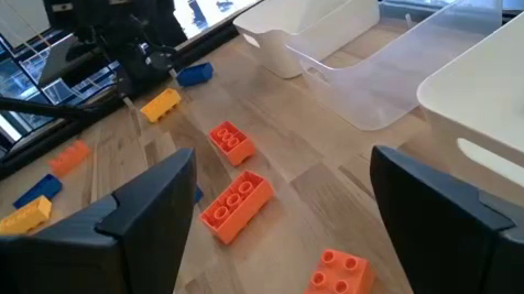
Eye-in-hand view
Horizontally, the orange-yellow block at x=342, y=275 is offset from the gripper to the right.
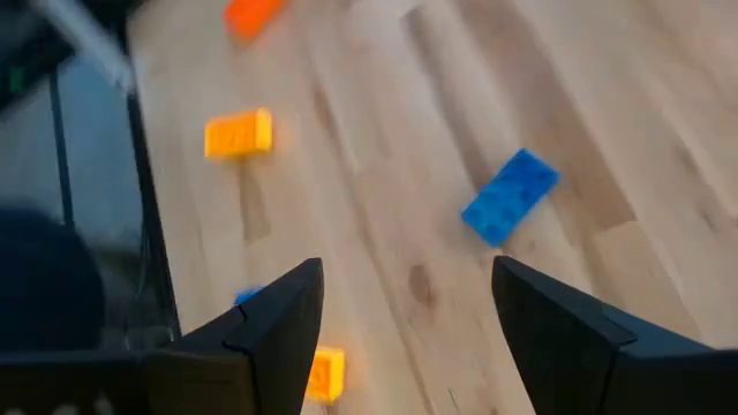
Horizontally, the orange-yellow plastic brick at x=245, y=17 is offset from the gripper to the left.
